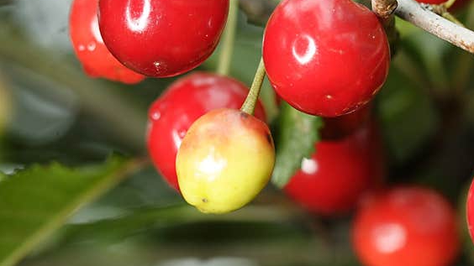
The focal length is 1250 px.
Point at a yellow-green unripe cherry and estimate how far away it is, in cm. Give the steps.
Location: (224, 160)
Edges: (195, 206), (253, 116)
Apparent size = sqrt((253 - 195)^2 + (206 - 116)^2) = 107 px
Actual size: about 1.5 cm
Distance = focal length * actual size / apparent size = 1250 * 1.5 / 107 = 17.5 cm
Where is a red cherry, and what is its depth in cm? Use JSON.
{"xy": [162, 8], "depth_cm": 17.0}
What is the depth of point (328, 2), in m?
0.168
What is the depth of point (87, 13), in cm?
19.2
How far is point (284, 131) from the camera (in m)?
0.200
